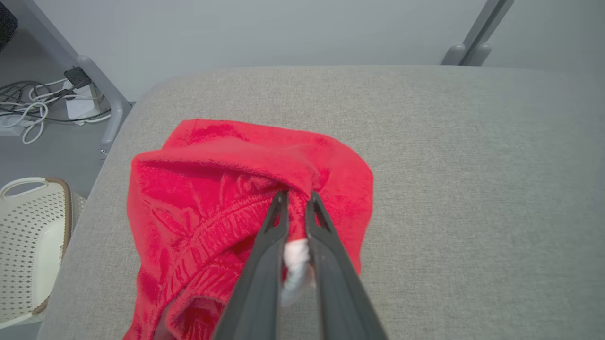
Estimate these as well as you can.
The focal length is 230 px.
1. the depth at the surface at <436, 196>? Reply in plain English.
About 21.8cm from the camera.
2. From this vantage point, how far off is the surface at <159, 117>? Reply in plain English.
Roughly 30.1cm from the viewpoint.
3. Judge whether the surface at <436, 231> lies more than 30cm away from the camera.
no
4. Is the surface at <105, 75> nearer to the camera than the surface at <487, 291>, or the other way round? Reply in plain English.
The nearer one is the surface at <487, 291>.
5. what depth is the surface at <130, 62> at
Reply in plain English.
Roughly 58.1cm from the viewpoint.
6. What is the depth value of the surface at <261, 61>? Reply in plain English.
Around 58.1cm.
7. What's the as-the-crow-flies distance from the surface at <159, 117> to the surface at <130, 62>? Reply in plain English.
The distance is about 44.2cm.
